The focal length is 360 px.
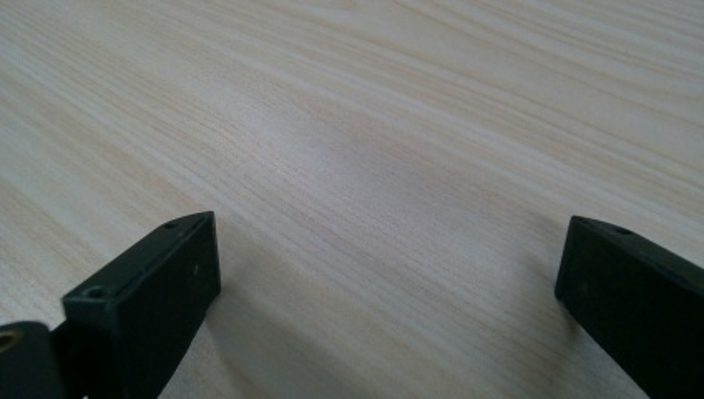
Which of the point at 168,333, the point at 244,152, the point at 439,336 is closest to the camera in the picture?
the point at 168,333

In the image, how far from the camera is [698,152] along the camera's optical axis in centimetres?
11.9

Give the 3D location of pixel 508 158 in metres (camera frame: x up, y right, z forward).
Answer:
(0.014, 0.052, 0.118)

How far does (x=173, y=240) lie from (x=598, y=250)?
8.6 cm

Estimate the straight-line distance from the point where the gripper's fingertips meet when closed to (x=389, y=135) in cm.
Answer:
3.2

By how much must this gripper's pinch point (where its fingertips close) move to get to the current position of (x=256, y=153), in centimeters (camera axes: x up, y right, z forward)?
(2.4, -4.0, 0.7)

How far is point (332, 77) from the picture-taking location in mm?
134

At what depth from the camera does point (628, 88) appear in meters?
0.131

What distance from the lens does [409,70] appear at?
135mm

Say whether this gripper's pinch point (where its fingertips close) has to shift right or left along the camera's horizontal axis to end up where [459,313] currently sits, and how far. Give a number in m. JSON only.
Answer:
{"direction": "right", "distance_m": 0.020}

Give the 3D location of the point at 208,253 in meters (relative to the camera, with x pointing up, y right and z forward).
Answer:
(-0.012, -0.031, 0.079)

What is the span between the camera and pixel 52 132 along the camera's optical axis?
12.3 cm

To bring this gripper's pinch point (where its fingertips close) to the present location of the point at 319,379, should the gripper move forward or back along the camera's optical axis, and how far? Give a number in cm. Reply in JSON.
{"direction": "back", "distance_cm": 2.3}

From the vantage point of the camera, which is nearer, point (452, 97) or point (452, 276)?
point (452, 276)

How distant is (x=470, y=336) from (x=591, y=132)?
8.3 cm

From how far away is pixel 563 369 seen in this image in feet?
0.297

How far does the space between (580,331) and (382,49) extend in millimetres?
115

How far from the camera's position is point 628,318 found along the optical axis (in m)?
0.070

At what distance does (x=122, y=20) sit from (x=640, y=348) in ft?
0.650

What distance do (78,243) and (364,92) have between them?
103 millimetres

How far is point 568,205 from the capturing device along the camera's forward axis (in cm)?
11.1

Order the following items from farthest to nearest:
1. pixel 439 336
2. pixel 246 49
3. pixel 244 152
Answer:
pixel 246 49 > pixel 244 152 > pixel 439 336

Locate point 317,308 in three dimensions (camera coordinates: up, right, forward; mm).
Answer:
(-29, -9, 97)

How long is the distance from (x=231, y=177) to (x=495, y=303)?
8.7 centimetres

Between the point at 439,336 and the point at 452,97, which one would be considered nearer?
the point at 439,336

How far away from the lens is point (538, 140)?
0.121 meters
